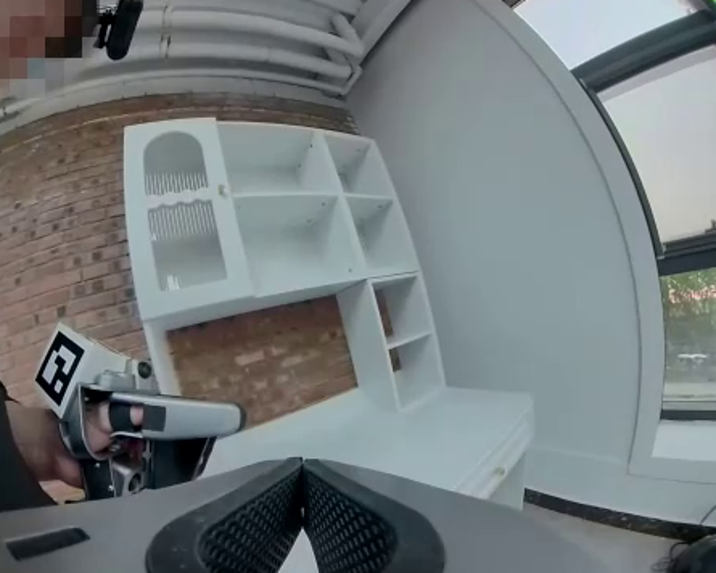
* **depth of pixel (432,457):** 50.7 centimetres
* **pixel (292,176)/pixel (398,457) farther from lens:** Pixel (292,176)
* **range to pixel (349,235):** 86.1 centimetres
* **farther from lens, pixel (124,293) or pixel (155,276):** Pixel (124,293)
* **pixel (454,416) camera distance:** 70.1 centimetres
